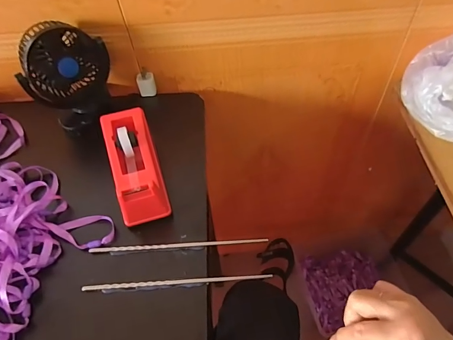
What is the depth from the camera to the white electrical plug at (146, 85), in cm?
58.1
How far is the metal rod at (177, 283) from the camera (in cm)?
40.4
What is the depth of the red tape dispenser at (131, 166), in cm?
45.3
